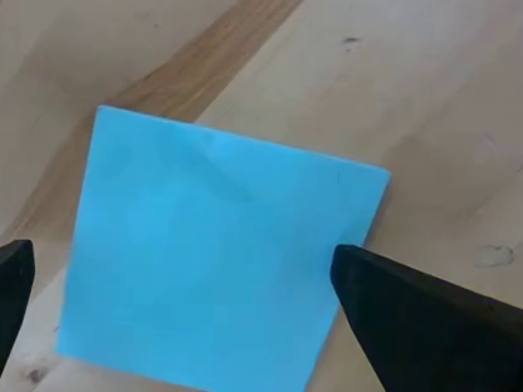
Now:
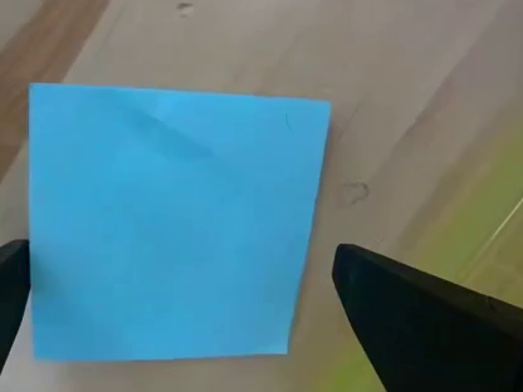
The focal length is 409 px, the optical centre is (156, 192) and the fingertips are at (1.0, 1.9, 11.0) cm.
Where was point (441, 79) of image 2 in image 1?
out of view
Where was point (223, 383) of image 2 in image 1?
out of view
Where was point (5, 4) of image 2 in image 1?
[177, 19]
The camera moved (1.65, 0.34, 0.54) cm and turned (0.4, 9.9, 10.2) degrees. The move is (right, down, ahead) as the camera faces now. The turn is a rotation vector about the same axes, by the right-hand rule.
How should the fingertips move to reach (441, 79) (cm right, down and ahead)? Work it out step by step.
In image 1: out of view, so can't triangulate
Depth ≈ 11.7 cm
Right of the camera ≈ 8.3 cm
Down from the camera ≈ -3.3 cm
Offset = (right, down, depth) - fingertips = (8.3, -3.3, 11.7) - (1.0, 1.9, 11.0) = (7.3, -5.2, 0.7) cm
Would the fingertips close on that exact spot? no
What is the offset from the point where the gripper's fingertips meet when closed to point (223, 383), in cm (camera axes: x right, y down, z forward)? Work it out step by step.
In image 1: out of view, so can't triangulate
Depth ≈ 13.6 cm
Right of the camera = (x - centre x) * depth / focal length = (223 - 156) * 13.6 / 409 = 2.2 cm
Down from the camera = (y - centre y) * depth / focal length = (383 - 192) * 13.6 / 409 = 6.4 cm
Offset = (right, down, depth) - fingertips = (2.2, 6.4, 13.6) - (1.0, 1.9, 11.0) = (1.2, 4.5, 2.6) cm
Would the fingertips close on that exact spot? no
